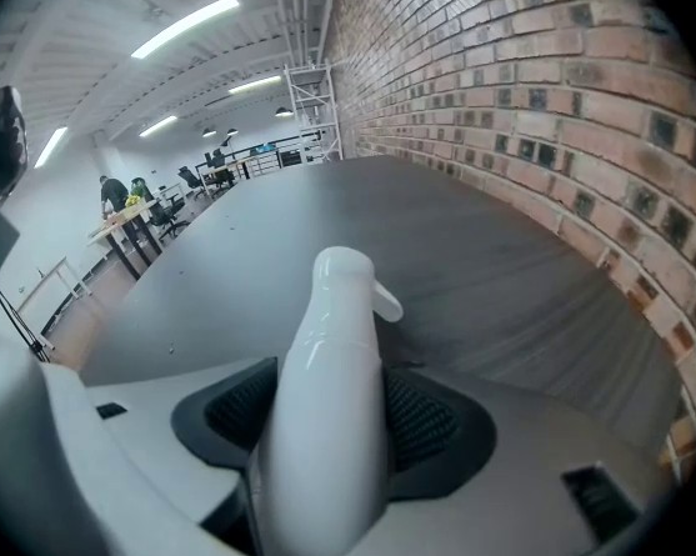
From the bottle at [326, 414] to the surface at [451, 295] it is 17 cm.
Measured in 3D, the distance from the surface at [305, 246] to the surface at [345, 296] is 18 cm.
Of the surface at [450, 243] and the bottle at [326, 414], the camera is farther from the surface at [450, 243].
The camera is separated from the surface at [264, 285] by 22 cm.
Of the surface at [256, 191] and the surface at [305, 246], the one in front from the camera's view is the surface at [305, 246].
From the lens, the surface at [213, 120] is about 336 cm away.
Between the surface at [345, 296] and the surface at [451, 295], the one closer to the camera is the surface at [345, 296].
